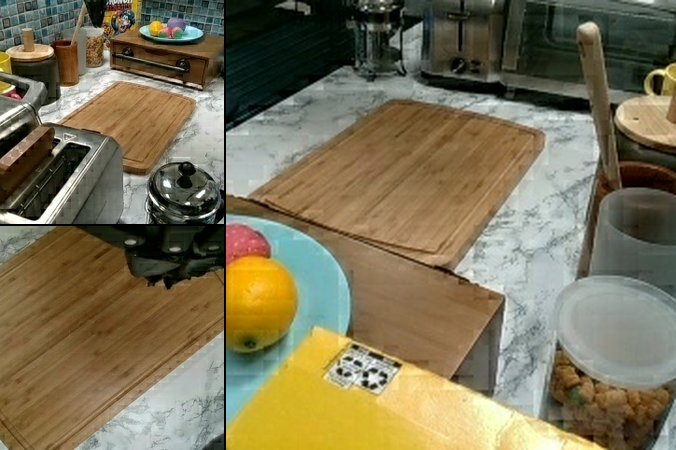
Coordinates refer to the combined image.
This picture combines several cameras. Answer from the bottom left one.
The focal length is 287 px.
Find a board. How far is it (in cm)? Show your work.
Position in the image: (85, 347)
Endpoints: (30, 245), (142, 393)
Size in the image = sqrt((142 - 30)^2 + (393 - 245)^2) = 186 px
True size: about 29.4 cm
Depth = focal length * true size / size in the image = 287 * 29.4 / 186 = 45.4 cm
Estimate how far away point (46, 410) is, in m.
0.416
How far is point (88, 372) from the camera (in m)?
0.424
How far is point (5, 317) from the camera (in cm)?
44.5
